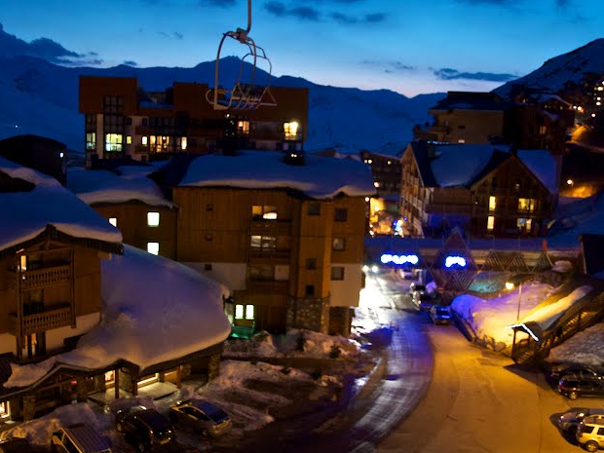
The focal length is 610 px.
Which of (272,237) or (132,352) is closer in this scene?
(132,352)

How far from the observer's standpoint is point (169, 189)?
39941 mm

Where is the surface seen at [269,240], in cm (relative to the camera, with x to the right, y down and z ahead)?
(-203, 86, 3896)

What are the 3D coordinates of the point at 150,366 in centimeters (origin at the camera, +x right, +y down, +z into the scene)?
(-697, 648, 2872)

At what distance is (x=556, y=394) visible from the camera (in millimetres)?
33103

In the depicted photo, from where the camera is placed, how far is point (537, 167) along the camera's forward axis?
62871 millimetres

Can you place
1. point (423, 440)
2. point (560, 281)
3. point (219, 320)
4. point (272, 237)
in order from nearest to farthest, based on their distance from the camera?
point (423, 440) → point (219, 320) → point (272, 237) → point (560, 281)

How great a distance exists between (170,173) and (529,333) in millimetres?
24947

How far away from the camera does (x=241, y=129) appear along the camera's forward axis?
264ft

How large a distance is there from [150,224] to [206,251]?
3.97 m

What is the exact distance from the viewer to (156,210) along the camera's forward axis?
3941 cm

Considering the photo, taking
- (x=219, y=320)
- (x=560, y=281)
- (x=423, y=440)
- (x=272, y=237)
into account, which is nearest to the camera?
(x=423, y=440)

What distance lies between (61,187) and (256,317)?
14753 millimetres

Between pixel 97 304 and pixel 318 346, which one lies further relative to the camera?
pixel 318 346

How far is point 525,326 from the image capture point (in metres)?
38.4

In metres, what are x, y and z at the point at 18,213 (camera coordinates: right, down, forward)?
(-12.17, -0.54, 27.09)

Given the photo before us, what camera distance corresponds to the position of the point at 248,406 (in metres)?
30.4

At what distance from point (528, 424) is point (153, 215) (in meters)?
25.1

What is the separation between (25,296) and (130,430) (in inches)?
298

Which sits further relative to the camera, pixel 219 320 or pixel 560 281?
pixel 560 281

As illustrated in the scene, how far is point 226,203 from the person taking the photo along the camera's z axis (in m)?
38.8

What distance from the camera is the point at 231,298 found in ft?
130

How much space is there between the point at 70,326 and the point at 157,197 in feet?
40.1
